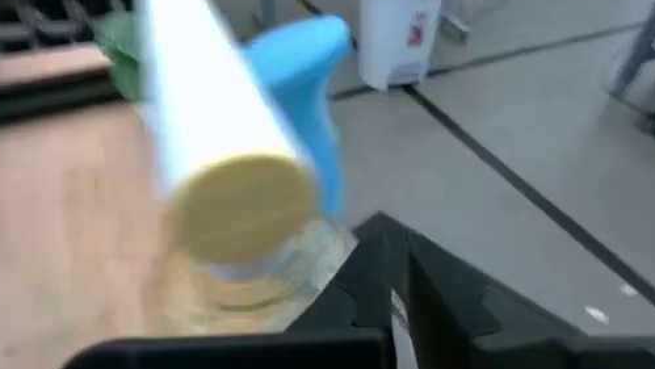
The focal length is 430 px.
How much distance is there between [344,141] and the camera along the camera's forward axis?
1.879 metres

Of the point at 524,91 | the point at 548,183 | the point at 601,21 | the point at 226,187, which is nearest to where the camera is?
the point at 226,187

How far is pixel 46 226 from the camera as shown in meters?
0.420

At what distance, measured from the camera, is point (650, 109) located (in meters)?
2.097

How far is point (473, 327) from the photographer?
0.195 feet

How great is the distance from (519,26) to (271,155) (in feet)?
10.620

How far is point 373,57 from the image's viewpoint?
6.839 feet

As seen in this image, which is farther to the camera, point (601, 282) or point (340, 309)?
point (601, 282)

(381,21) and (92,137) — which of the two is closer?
(92,137)

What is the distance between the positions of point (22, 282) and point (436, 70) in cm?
229.1

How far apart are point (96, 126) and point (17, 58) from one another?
0.689ft

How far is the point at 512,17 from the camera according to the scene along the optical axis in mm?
2944

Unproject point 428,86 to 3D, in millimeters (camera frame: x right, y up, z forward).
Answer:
(542, 526, 2227)

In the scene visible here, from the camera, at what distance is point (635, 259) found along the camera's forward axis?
1.397 m

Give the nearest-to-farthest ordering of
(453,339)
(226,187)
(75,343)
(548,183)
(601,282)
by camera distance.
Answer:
(453,339)
(226,187)
(75,343)
(601,282)
(548,183)

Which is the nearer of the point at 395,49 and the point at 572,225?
the point at 572,225

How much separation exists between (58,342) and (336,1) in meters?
3.033

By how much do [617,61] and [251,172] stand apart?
122.41 inches

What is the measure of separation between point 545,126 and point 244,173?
217.8 centimetres

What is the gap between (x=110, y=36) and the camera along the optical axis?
423 mm

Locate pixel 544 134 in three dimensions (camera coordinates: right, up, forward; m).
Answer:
(1.024, 0.236, 1.929)

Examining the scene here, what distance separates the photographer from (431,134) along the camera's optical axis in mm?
1917

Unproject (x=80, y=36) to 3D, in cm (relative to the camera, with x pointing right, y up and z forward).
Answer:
(-104.1, 63.0, 185.8)
